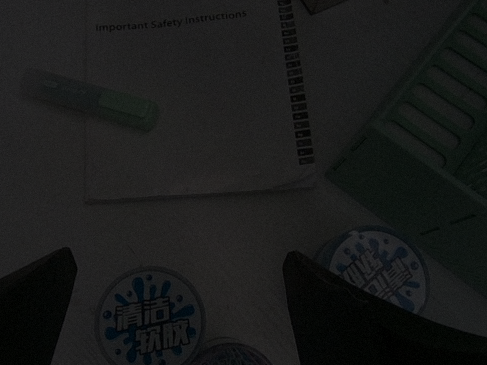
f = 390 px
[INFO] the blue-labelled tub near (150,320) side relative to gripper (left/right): Left.
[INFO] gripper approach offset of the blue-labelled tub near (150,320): 0.6 inches.
